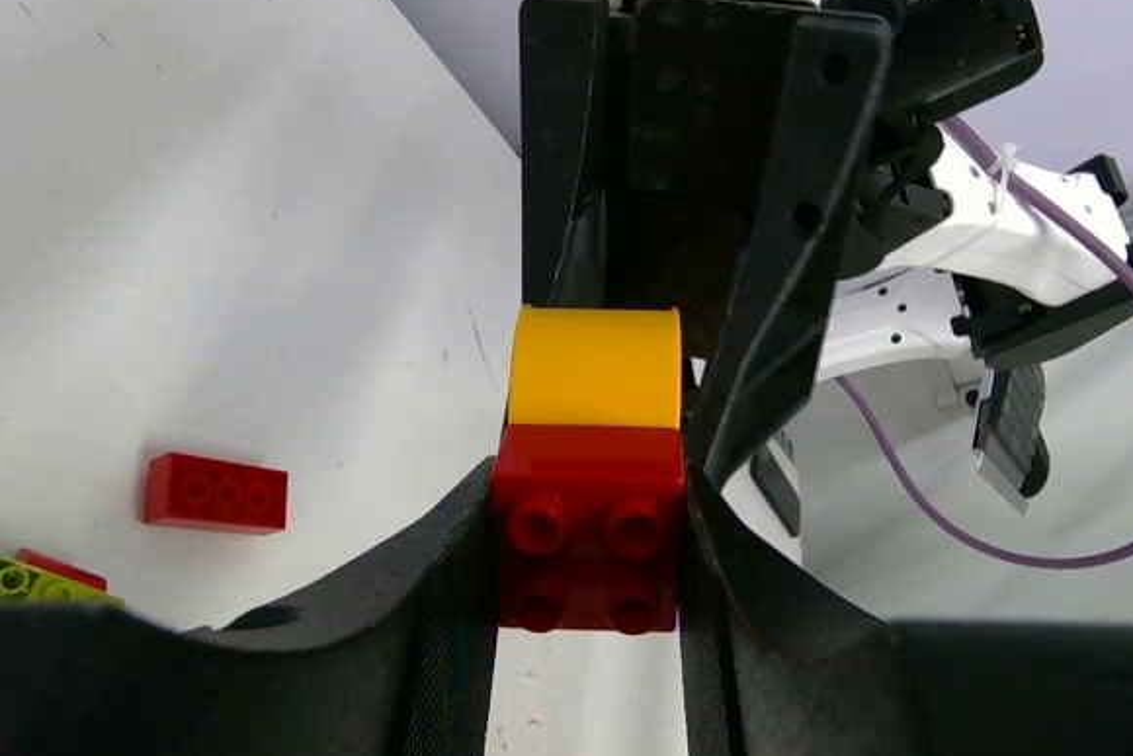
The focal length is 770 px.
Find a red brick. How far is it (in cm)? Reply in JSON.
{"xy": [590, 583], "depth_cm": 12.9}
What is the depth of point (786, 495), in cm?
112.2
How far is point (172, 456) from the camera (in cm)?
35.7
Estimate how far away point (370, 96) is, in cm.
59.1
